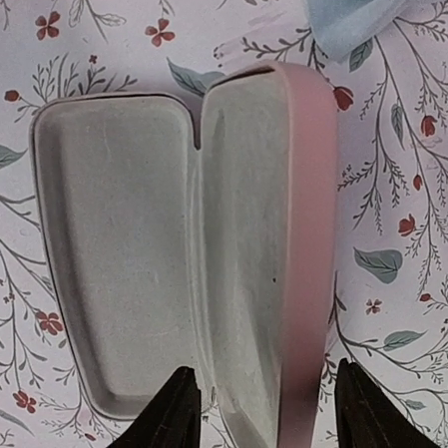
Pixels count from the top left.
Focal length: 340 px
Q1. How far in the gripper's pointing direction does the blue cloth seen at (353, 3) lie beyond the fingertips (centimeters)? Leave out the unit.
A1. 9.9

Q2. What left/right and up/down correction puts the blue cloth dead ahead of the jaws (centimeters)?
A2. 4.1 to the right, 11.5 up

